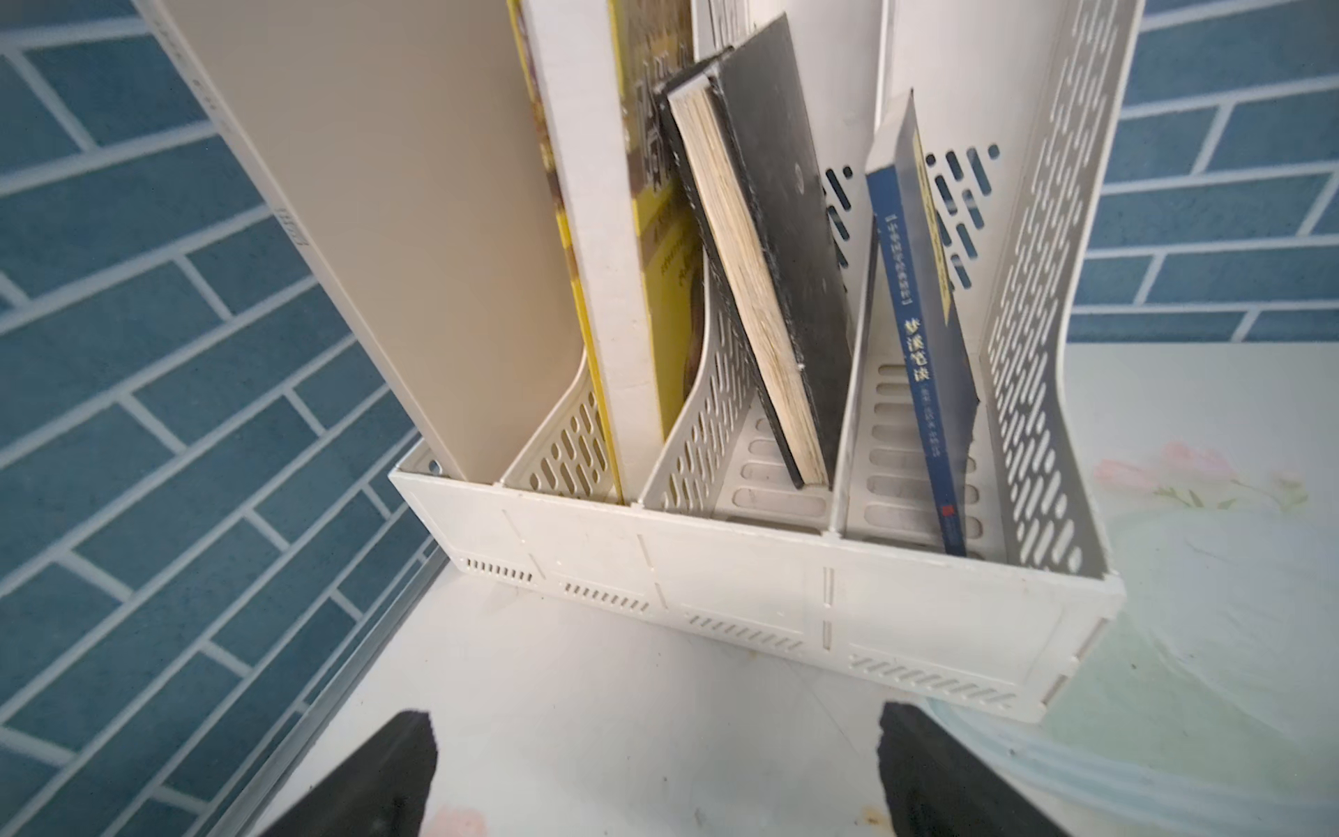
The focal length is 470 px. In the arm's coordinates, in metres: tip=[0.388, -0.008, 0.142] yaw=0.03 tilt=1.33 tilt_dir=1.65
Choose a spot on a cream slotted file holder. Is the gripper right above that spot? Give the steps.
Cream slotted file holder: at (760, 571)
Spot straight below the gripper: below the picture
Offset right in the picture: about 0.030 m
Offset up in the picture: about 0.076 m
Picture right, in the arm's axes = (cos(yaw), sin(yaw)) = (cos(0.03), sin(0.03)) = (1.000, 0.030)
Picture up, in the arm's axes = (-sin(yaw), cos(yaw)) = (-0.030, 1.000)
Move = offset right * picture right + offset up * picture up = 0.030 * (1.000, 0.030) + 0.076 * (-0.030, 1.000) = (0.028, 0.077) m
New position = tip + move = (0.388, -0.008) + (0.028, 0.077) = (0.416, 0.069) m
Length of the move = sqrt(0.028^2 + 0.077^2) = 0.082 m
Lined up (within 0.02 m)? 0.082 >= 0.02, so no
